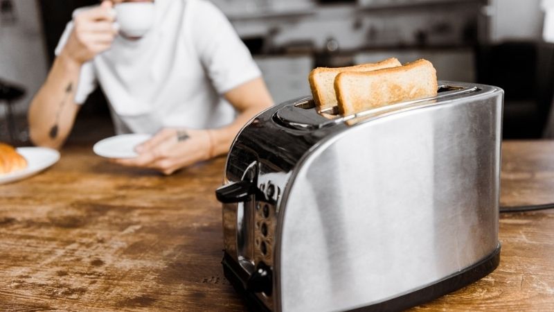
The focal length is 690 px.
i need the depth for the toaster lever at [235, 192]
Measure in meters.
0.582

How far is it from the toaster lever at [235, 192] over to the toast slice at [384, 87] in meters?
0.171

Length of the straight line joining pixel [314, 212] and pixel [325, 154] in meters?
0.048

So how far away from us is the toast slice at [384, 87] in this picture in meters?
0.631

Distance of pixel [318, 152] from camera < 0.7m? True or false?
True.

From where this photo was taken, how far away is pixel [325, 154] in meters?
0.554

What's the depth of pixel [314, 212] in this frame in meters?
0.559

